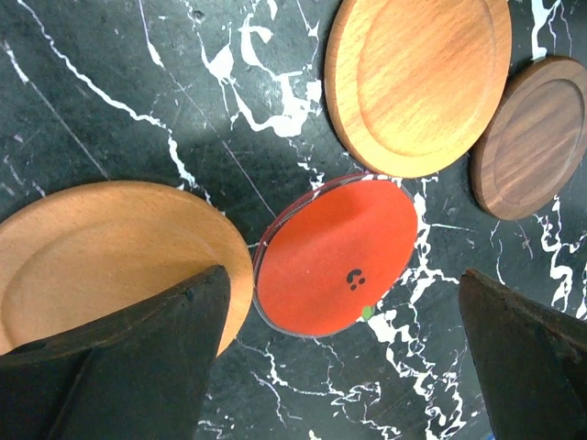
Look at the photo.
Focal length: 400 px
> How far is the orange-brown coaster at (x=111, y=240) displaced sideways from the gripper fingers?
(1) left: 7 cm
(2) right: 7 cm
1
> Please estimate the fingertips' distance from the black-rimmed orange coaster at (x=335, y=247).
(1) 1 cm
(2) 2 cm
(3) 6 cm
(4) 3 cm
4
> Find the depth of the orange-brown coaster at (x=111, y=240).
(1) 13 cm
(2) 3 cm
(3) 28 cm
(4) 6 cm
1
